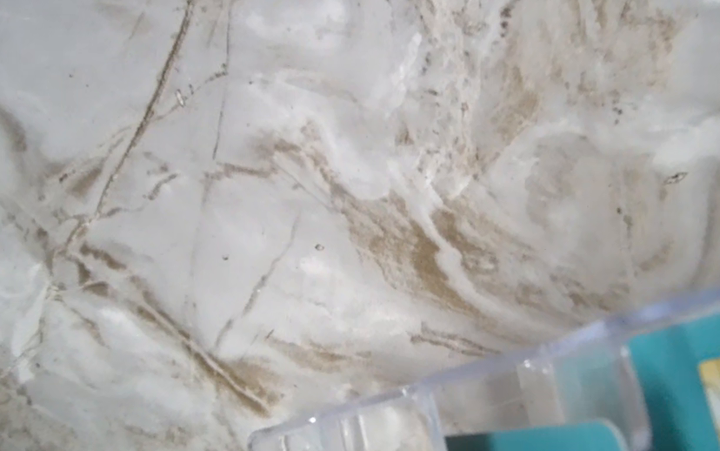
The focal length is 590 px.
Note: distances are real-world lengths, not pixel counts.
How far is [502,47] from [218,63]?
8.8cm

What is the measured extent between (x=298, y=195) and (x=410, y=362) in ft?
0.19

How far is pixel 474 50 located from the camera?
0.18m

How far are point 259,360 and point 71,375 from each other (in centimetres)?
6.0

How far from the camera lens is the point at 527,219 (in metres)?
0.16

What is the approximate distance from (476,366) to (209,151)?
0.10m

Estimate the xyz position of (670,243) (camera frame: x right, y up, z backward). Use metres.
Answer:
(0.084, -0.004, -0.149)

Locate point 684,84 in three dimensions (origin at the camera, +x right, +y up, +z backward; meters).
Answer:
(0.091, 0.036, -0.158)

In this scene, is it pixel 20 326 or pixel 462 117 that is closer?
pixel 462 117

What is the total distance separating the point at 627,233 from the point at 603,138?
1.03 inches

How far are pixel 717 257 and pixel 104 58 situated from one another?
195mm

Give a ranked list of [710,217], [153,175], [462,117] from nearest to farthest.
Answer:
[710,217] → [462,117] → [153,175]

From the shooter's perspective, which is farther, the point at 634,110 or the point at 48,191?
the point at 48,191

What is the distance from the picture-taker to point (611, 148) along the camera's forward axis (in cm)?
15.9

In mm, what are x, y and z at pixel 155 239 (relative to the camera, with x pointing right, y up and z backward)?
(-61, -5, -189)

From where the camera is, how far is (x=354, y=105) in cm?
18.2

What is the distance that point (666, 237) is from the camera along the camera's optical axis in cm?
15.0

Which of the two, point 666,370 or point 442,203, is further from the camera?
point 442,203

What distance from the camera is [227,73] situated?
0.640 ft

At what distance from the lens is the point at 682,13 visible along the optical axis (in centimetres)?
16.3

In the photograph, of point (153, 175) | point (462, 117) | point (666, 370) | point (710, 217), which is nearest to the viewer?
point (666, 370)

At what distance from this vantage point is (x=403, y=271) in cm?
16.7

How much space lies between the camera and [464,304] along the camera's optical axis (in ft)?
0.53
